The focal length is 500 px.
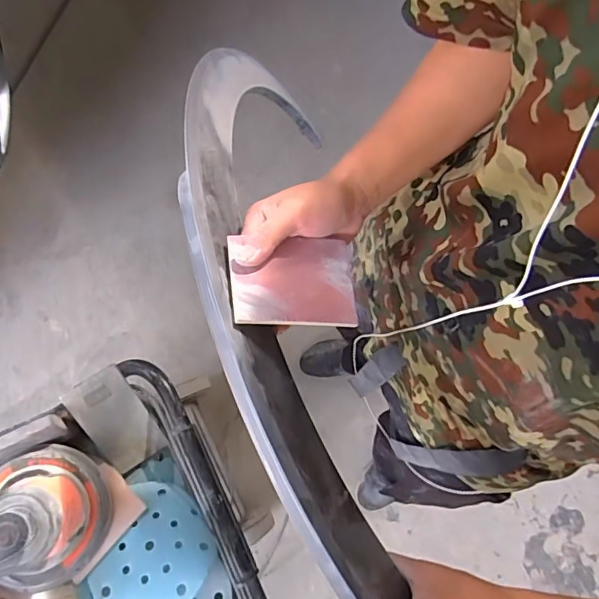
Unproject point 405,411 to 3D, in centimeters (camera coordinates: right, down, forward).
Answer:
(12.5, 13.2, 60.6)

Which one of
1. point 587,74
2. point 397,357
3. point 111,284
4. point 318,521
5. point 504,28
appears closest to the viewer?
point 587,74

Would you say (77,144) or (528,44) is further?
(77,144)

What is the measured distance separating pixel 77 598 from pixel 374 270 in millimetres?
480

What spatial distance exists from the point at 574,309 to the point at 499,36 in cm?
25.3

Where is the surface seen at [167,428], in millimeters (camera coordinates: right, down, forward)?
(-158, 152, 596)

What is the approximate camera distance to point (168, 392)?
24.21 inches

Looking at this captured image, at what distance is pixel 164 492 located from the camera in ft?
1.975

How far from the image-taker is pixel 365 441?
135.6cm

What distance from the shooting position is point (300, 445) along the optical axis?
37.4 cm

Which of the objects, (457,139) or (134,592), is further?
(134,592)

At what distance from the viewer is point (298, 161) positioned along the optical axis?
1.537 metres

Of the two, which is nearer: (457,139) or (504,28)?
(504,28)

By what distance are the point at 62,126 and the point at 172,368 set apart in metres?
0.768

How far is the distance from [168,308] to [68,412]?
2.925ft

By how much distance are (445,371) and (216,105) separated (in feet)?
1.160

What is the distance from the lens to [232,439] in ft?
4.311

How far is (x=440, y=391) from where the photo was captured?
47.9 centimetres

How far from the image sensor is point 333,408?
1365mm

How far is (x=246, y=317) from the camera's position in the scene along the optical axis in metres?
0.366

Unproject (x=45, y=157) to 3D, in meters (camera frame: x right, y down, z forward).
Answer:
(-0.715, -0.399, 1.366)

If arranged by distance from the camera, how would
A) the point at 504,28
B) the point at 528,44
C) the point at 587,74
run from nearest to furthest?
1. the point at 587,74
2. the point at 528,44
3. the point at 504,28

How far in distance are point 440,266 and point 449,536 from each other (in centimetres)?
115.5
